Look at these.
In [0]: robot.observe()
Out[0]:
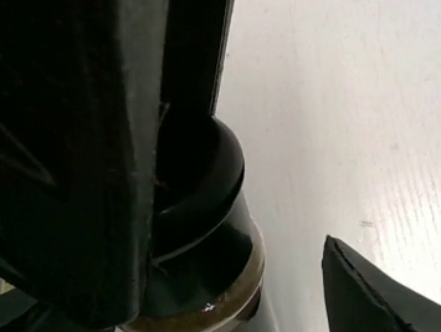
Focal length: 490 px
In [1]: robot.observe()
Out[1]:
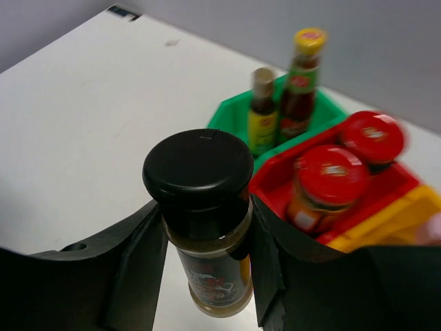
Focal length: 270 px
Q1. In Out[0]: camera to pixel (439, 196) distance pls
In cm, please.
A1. 25.9 cm

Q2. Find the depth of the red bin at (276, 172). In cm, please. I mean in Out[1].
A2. 35.9 cm

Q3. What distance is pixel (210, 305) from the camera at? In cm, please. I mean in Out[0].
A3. 10.2 cm

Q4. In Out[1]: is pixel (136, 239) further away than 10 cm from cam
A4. nope

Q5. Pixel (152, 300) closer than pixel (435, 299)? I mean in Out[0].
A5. yep

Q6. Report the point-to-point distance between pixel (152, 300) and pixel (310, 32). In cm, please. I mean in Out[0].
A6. 25.6 cm

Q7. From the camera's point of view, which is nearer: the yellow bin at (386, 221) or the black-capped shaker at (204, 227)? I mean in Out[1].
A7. the black-capped shaker

